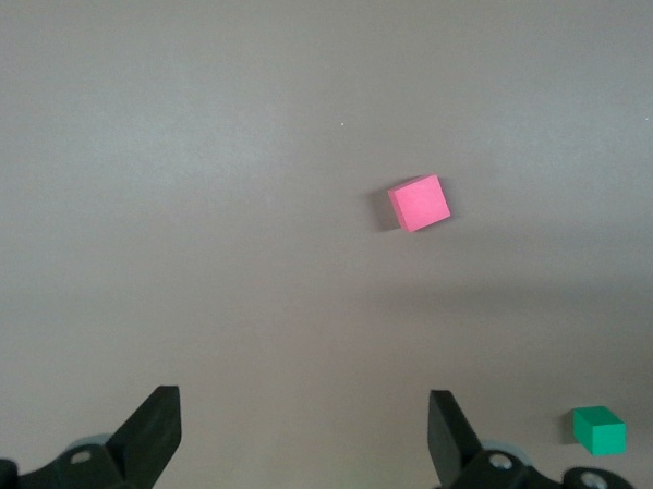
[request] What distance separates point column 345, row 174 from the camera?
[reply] 611mm
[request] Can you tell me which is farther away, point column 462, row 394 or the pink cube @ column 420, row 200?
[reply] point column 462, row 394
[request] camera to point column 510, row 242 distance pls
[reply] 624mm
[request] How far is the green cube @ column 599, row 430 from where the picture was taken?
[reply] 616mm
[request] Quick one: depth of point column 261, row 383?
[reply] 661mm
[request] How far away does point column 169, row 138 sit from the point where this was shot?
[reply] 605mm
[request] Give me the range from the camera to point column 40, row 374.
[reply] 660mm
